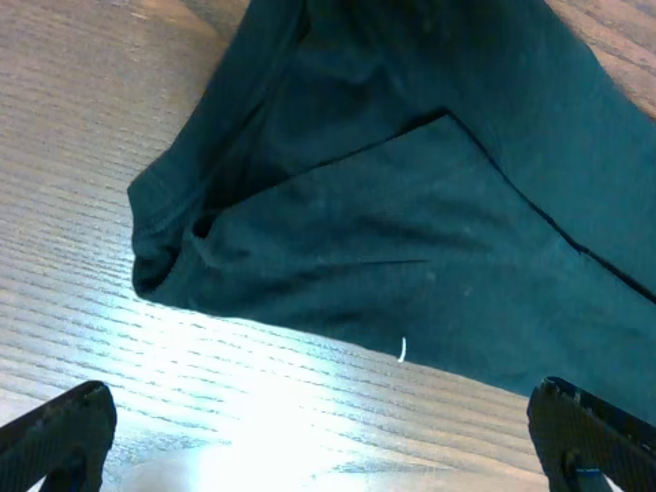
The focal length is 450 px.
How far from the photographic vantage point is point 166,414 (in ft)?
0.710

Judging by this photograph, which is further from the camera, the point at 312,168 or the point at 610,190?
the point at 610,190

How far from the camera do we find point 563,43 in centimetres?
20.2

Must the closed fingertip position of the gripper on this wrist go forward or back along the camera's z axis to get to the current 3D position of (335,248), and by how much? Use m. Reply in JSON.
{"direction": "forward", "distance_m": 0.112}

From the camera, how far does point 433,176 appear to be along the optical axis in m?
0.207

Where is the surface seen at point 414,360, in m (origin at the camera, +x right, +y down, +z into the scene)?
(0.044, 0.058, 0.227)

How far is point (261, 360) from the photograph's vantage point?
21.7cm

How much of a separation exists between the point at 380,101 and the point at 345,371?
0.131 meters

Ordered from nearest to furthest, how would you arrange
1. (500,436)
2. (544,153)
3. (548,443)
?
(548,443) < (544,153) < (500,436)

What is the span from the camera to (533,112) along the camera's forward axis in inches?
8.14

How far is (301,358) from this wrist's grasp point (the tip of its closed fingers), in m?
0.127

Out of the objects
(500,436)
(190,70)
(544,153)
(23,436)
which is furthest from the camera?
(500,436)

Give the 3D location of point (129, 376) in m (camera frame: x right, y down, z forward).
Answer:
(-0.095, 0.062, 0.210)

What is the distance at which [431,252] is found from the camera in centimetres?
21.4

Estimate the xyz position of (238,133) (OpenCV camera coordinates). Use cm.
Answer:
(-3.9, -4.9, 19.1)

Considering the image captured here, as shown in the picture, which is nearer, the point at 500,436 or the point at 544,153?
the point at 544,153

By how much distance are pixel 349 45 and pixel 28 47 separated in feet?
0.424

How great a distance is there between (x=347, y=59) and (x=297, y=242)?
0.083m

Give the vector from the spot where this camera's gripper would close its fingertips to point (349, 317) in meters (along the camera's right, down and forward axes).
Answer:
(0.012, 0.001, 0.121)

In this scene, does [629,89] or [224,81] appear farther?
[629,89]

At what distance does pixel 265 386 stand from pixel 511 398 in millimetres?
134

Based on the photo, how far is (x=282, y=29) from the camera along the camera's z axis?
0.604ft

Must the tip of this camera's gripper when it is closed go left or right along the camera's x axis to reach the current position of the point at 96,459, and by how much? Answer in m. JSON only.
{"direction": "left", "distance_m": 0.044}

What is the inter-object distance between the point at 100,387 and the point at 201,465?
16.2 cm

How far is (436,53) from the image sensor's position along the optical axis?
19.5cm

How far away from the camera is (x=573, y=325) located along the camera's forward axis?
235 millimetres

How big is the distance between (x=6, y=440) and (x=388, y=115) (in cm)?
17.6
